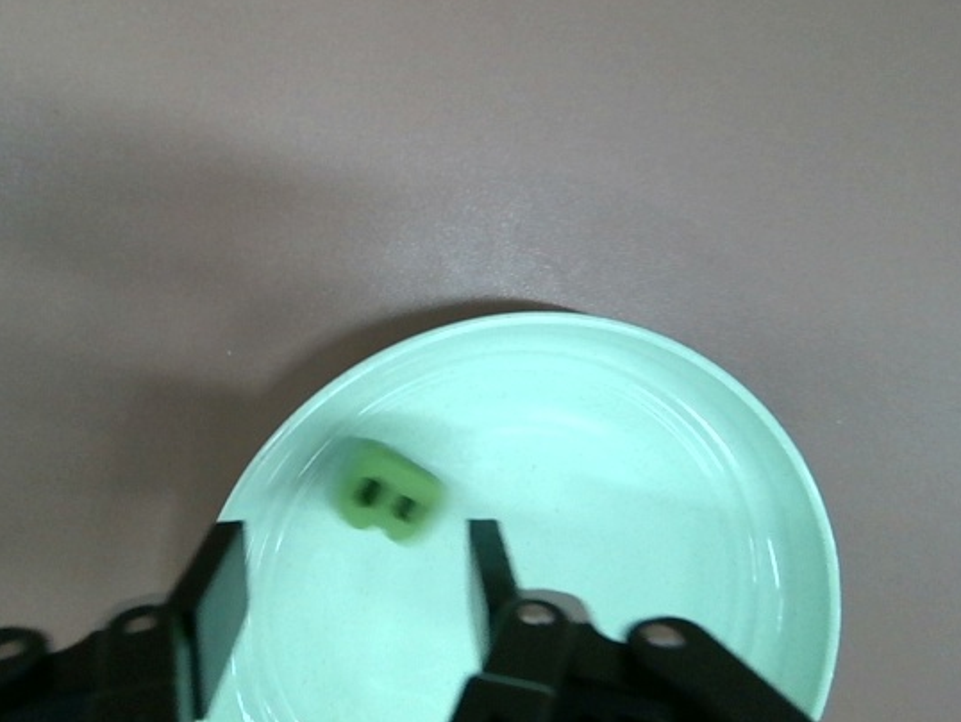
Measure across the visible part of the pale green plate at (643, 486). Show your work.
Real span ≈ 17.6 cm
Opposite edges: (245, 520), (826, 520)
Span in the image = 826 - 245 = 581 px
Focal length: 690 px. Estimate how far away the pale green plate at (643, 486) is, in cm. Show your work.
Distance = focal length · real span / span in the image = 690 · 17.6 / 581 = 20.9 cm
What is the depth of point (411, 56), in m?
0.209
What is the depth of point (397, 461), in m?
0.207
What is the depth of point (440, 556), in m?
0.216
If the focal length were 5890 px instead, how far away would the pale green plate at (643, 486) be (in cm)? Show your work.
Distance = focal length · real span / span in the image = 5890 · 17.6 / 581 = 178.4 cm
